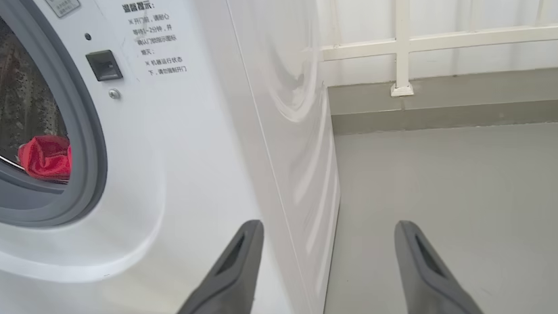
Checking: how far is the spot at pixel x=339, y=204 from my camera right now? 770 millimetres
I want to know how far the spot at pixel x=90, y=34 is from the camera. 269 millimetres
i need the depth for the spot at pixel x=122, y=250 412 millimetres
Tell me the distance between the camera and the spot at pixel x=465, y=1. 924 millimetres
Judging from the image, how far is the spot at pixel x=465, y=1 from the spot at pixel x=472, y=71? 250 millimetres
Tell me the distance between the camera and the spot at pixel x=408, y=252. 81 millimetres
So how far away from us is the spot at pixel x=109, y=100 in this picture? 299 millimetres
